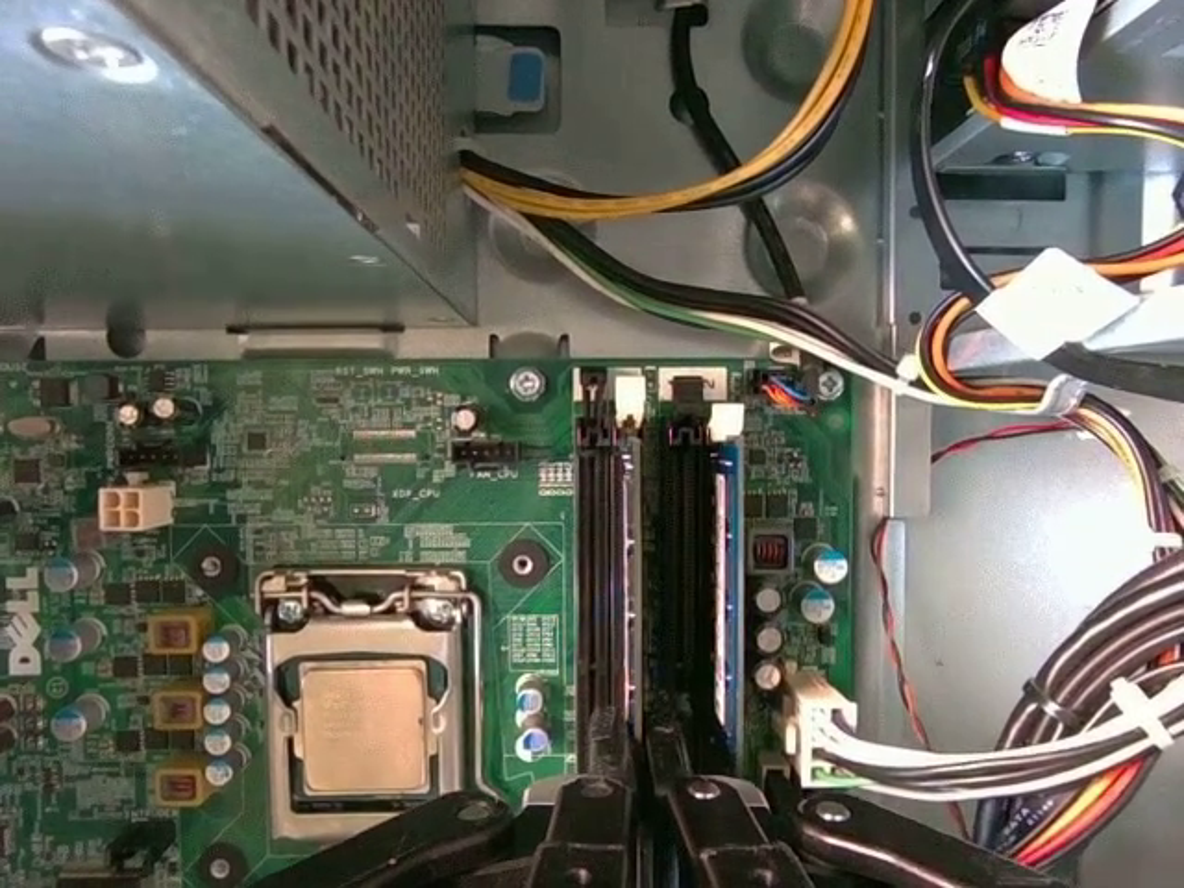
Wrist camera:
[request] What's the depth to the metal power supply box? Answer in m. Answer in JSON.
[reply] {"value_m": 0.068}
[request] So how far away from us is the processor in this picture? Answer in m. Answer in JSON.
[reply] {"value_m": 0.173}
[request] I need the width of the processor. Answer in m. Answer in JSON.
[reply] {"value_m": 0.031}
